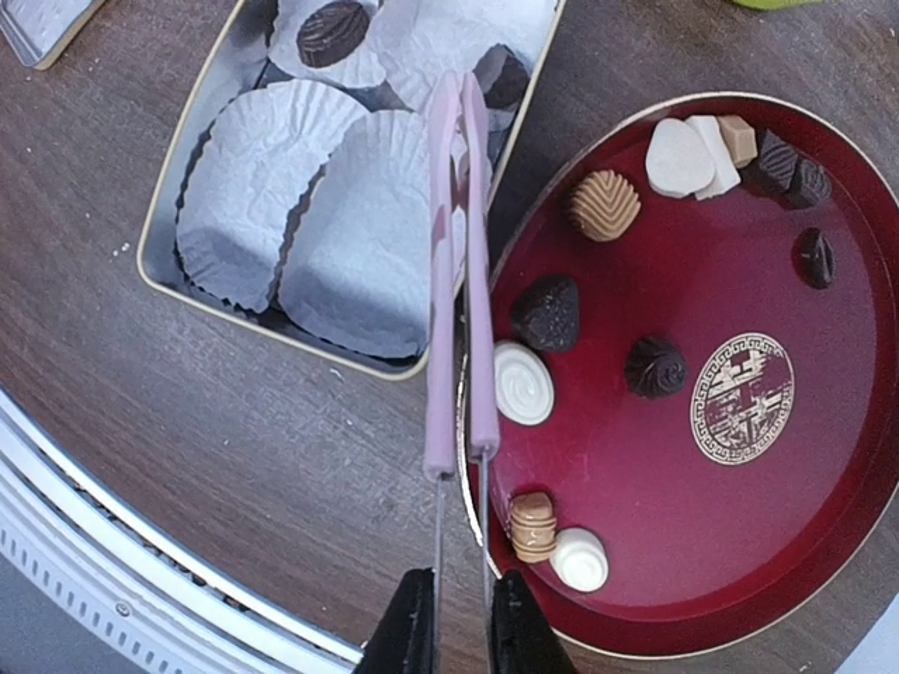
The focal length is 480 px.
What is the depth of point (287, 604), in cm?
22.1
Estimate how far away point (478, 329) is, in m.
0.102
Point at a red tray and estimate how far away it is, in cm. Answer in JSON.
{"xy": [719, 546], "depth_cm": 22.8}
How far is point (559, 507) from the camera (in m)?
0.217
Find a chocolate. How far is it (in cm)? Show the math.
Position in the image: (544, 315)
Edge pixels: (545, 277), (545, 350)
Span in the image = 350 - 277 = 73 px
Real span ≈ 3.1 cm
Depth = focal length * real span / span in the image = 480 * 3.1 / 73 = 20.4 cm
